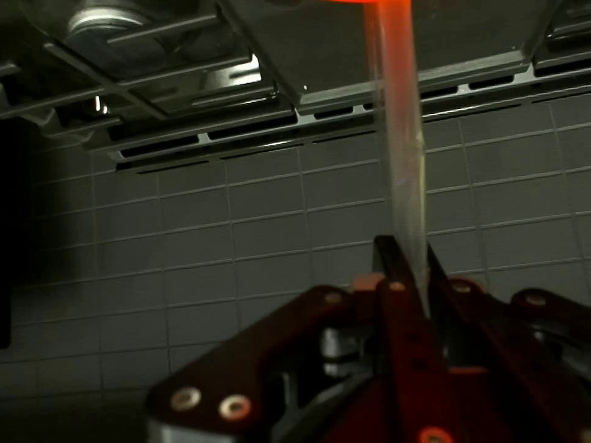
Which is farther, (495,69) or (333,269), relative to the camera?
(333,269)

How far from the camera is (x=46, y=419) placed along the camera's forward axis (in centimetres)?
61.0

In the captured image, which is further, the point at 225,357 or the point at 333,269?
the point at 333,269

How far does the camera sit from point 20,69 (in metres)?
0.356

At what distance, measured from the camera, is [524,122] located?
19.25 inches

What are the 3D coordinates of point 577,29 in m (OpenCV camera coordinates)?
(0.231, -0.157, 0.356)

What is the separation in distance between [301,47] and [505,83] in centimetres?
23.3

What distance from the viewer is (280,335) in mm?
104

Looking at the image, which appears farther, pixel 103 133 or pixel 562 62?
pixel 103 133

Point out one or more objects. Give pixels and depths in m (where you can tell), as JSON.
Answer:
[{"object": "clear strip", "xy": [403, 154]}, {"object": "dark stove plate", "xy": [471, 37], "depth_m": 0.372}]

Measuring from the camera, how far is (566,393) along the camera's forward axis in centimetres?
7.7

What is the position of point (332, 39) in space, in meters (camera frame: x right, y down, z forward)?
(0.029, -0.144, 0.356)

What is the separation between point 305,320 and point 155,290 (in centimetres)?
51.9

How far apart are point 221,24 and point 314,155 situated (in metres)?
0.250

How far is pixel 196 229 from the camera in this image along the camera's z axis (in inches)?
23.11

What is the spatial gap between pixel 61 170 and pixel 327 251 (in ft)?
1.316

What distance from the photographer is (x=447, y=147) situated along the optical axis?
51.0 cm

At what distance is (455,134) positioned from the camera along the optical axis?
50.9cm
